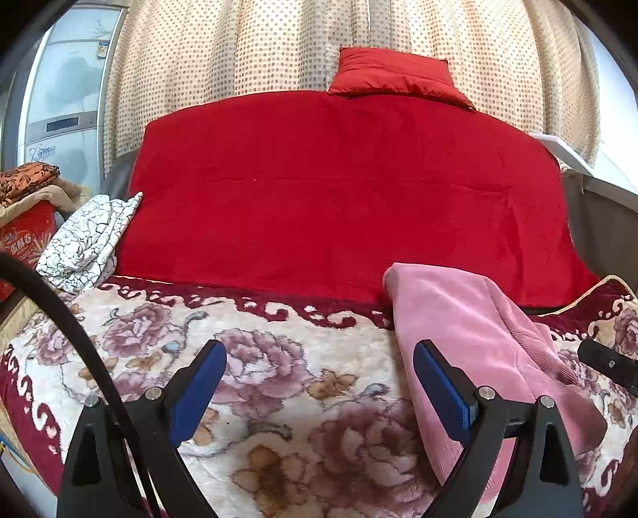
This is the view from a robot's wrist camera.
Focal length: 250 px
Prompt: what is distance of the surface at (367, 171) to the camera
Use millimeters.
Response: 483 millimeters

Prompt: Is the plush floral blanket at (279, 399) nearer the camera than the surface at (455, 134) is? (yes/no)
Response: Yes

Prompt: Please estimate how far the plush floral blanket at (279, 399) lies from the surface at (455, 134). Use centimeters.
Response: 65.1 centimeters

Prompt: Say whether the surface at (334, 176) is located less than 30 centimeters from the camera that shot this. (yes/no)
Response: No

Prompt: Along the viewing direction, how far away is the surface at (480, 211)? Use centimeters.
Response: 43.9 centimeters

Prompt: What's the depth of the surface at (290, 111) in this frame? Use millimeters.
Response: 518 millimeters

